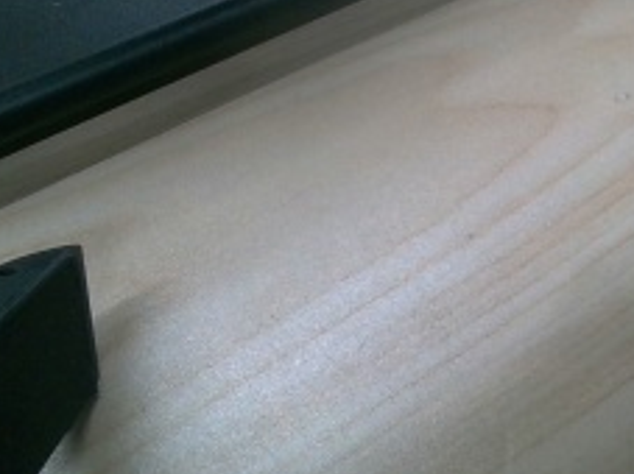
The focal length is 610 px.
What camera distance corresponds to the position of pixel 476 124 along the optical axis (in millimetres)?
170

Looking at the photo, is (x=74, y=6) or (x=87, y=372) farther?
(x=74, y=6)

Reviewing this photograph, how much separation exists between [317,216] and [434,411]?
0.184 ft

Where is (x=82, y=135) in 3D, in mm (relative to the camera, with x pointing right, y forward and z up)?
(-66, 170, 29)

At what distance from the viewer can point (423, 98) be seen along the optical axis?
0.17 metres

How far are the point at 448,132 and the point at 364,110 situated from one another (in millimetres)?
25

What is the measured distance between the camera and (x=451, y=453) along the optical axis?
0.13 metres

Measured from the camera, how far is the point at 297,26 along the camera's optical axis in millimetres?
184

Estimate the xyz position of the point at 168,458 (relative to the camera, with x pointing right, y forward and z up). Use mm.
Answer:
(-32, 133, -48)

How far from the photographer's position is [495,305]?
0.15 m

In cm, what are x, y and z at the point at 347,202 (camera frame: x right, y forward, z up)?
(0.8, 16.0, 0.9)

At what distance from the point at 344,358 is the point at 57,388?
0.07 metres

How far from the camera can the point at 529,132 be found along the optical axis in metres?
0.17

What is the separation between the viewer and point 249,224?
0.16 m

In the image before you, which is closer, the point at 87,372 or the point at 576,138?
the point at 87,372

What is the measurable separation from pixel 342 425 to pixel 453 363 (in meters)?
0.03

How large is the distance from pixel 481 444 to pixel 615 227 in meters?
0.07

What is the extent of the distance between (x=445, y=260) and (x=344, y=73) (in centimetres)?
6.5

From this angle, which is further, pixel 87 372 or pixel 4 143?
pixel 4 143

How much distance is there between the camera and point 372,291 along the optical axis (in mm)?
149

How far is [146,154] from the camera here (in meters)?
0.17
